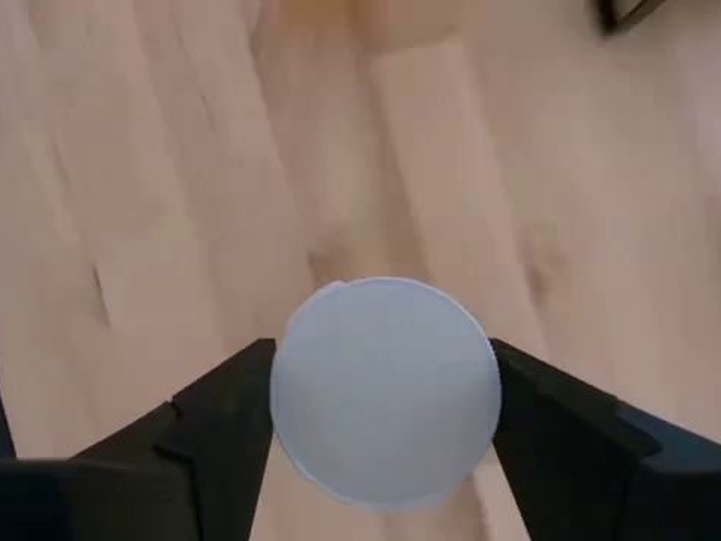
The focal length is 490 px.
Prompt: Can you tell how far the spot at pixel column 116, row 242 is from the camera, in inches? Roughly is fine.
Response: 8in.

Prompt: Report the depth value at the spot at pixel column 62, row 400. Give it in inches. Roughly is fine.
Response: 8in.

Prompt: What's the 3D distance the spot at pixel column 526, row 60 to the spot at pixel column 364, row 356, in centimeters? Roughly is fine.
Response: 18cm.

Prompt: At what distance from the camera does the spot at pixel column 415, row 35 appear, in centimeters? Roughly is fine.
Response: 22cm.

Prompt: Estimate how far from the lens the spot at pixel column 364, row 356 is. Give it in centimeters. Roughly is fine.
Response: 10cm.

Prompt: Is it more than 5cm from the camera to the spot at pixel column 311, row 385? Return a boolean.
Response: True

